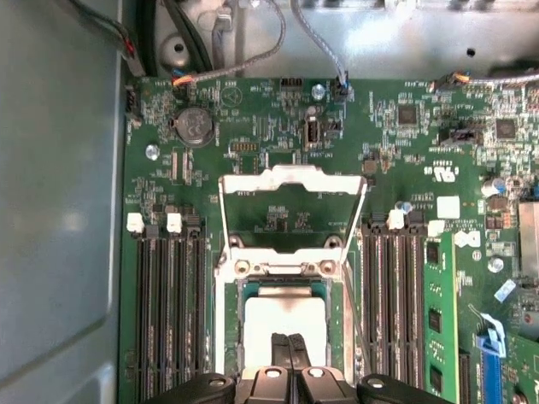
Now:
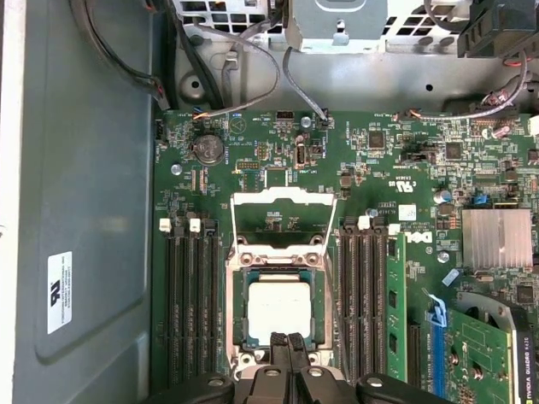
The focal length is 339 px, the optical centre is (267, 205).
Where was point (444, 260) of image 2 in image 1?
[497, 268]
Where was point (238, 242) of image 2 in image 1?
[231, 244]
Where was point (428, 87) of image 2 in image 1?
[469, 52]
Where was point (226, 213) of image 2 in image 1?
[216, 207]
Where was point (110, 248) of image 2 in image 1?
[46, 252]
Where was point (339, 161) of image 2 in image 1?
[361, 142]
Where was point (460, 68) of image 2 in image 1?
[509, 29]
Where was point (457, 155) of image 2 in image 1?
[510, 133]
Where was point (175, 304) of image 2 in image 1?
[149, 326]
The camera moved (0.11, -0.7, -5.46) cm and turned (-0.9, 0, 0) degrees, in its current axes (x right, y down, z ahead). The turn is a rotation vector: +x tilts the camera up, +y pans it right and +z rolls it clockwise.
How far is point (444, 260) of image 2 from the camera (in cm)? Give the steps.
Match in image 1: (497, 268)
Lens distortion: small
Without the rotation = (497, 268) rotated by (0.9, 0, 0) degrees = (496, 263)
Disparity in x = 496 - 444 = 52 px
Pixels from centre = 496 - 267 = 229 px
Depth = (focal length * move right - pixels from centre * move ahead) / disparity = (339 * 0.11 - 229 * (-5.46)) / 52 = (37.29 - (-1250.34)) / 52 = 1287.63 / 52 = 24.8 cm
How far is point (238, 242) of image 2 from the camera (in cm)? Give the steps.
Match in image 1: (231, 244)
Lens distortion: small
Without the rotation = (231, 244) rotated by (0.9, 0, 0) degrees = (231, 239)
Disparity in x = 231 - 238 = -7 px, too small to triangulate
Estimated depth ~ 23.5 cm
